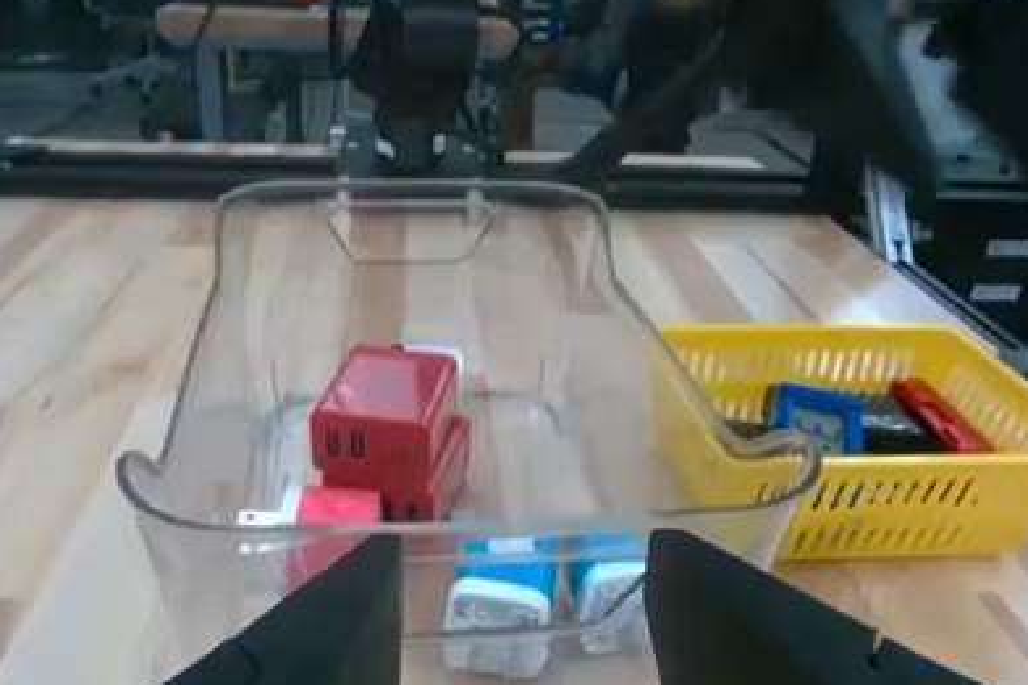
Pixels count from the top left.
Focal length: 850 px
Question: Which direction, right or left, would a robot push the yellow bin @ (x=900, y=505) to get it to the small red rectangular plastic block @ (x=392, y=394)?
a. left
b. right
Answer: a

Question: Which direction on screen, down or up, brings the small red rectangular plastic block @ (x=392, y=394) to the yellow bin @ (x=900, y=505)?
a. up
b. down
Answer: b

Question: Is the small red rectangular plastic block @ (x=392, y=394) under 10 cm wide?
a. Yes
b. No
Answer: a

